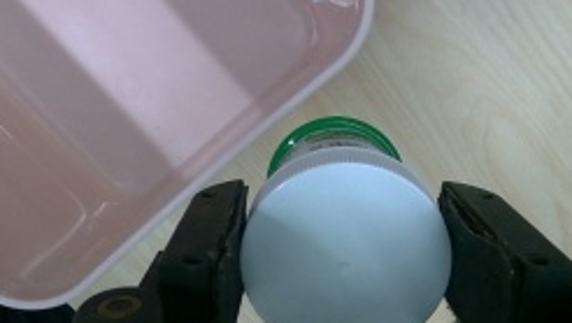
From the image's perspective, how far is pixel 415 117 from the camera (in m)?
0.284

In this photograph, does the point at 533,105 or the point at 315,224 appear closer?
the point at 315,224

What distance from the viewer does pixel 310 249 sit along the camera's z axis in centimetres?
8.7

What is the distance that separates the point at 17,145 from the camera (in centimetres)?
27.6

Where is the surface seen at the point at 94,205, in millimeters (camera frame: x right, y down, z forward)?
(-105, 25, 280)

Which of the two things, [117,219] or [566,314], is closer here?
[566,314]

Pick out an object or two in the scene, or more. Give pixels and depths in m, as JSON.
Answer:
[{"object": "box", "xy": [96, 84], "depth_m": 0.273}, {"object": "small jar", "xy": [342, 259], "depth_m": 0.087}]

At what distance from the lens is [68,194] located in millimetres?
280

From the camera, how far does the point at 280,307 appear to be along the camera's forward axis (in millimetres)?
90

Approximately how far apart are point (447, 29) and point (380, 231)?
0.221 metres

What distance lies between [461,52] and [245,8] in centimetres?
12.0

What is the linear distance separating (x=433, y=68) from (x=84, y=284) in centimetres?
21.0

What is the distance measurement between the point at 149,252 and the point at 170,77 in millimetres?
100

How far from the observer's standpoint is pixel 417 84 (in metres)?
0.281

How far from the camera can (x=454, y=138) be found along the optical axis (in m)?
0.287

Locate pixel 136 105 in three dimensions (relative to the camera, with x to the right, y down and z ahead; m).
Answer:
(-0.080, -0.030, 0.275)

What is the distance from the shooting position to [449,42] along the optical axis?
278 mm

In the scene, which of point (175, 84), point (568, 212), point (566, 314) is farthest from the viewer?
point (568, 212)
